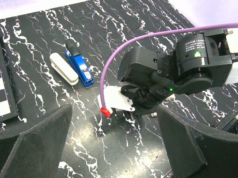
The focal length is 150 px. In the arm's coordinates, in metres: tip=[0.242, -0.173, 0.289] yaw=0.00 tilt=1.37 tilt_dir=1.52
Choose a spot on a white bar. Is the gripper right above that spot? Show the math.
White bar: pixel (64, 68)
Spot straight below the gripper: (92, 144)
Offset right in the image: about -0.100 m
Offset up in the image: about 0.196 m
Image right, in the arm's axes = (cos(yaw), sin(yaw)) = (cos(0.00), sin(0.00)) = (1.000, 0.000)
Image up, in the arm's axes = (-sin(yaw), cos(yaw)) = (0.000, 1.000)
Move = offset right * image right + offset up * image up = -0.100 * (1.000, 0.000) + 0.196 * (0.000, 1.000) = (-0.100, 0.196) m
Target = tip + move = (0.242, -0.173) + (-0.100, 0.196) = (0.142, 0.023) m
Length of the move = sqrt((-0.100)^2 + 0.196^2) = 0.220 m
Lined up (within 0.02 m)? 0.220 >= 0.02, so no
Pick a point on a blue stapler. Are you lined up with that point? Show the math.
Blue stapler: pixel (80, 66)
Spot straight below the gripper: (92, 144)
Offset right in the image: about -0.057 m
Offset up in the image: about 0.209 m
Image right, in the arm's axes = (cos(yaw), sin(yaw)) = (cos(0.00), sin(0.00)) = (1.000, 0.000)
Image up, in the arm's axes = (-sin(yaw), cos(yaw)) = (0.000, 1.000)
Move = offset right * image right + offset up * image up = -0.057 * (1.000, 0.000) + 0.209 * (0.000, 1.000) = (-0.057, 0.209) m
Target = tip + move = (0.242, -0.173) + (-0.057, 0.209) = (0.185, 0.036) m
Length of the move = sqrt((-0.057)^2 + 0.209^2) = 0.217 m
Lined up (within 0.02 m)? 0.217 >= 0.02, so no
